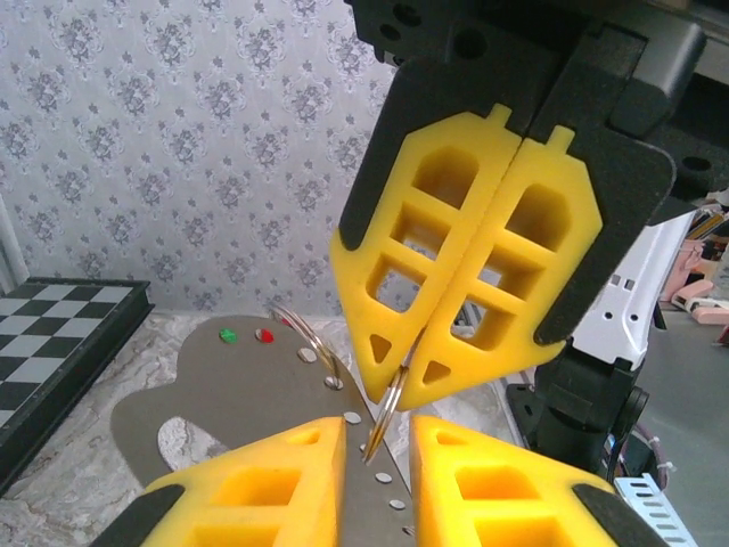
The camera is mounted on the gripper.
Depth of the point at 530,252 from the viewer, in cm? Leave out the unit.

8.5

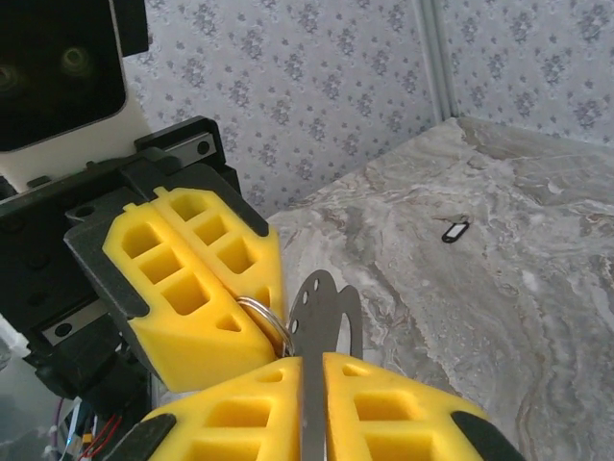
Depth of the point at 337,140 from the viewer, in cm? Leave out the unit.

80.6

